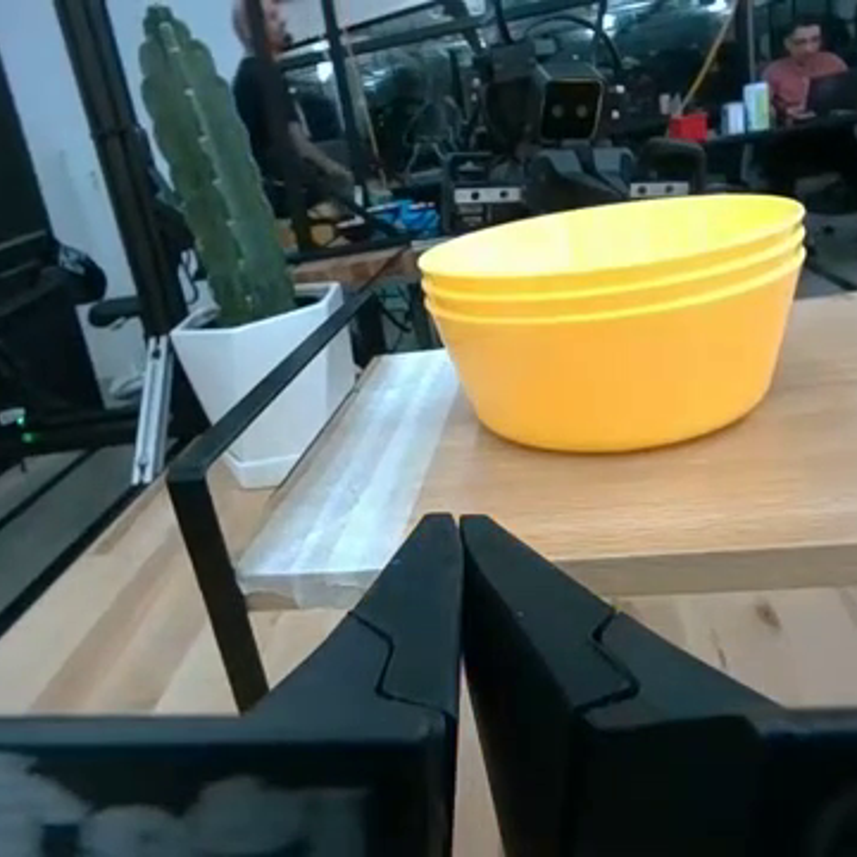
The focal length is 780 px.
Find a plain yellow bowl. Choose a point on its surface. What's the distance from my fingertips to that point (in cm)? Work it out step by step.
Where the fingertips would meet: at (474, 557), depth ≈ 10.9 cm
Plain yellow bowl: at (605, 382), depth ≈ 21.4 cm
Forward = object depth − fingertip depth = 21.4 − 10.9 = 10.5 cm
Right of the fingertips ≈ 4.6 cm
Down from the fingertips ≈ -3.0 cm
Distance = √(forward² + right² + down²) = √(10.5² + 4.6² + (-3.0)²) = 11.8 cm
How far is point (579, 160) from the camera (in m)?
0.523
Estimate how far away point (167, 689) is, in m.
0.410
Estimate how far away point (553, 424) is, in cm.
22.8
